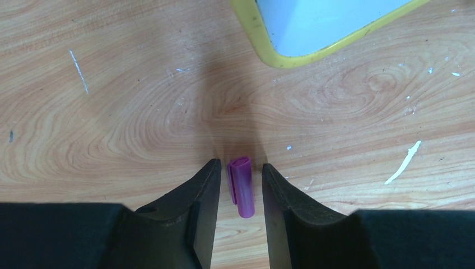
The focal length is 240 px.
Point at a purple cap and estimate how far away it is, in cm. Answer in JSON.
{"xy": [240, 173], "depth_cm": 14.2}
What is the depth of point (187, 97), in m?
0.132
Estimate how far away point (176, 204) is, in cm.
8.0
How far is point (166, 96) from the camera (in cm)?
13.2
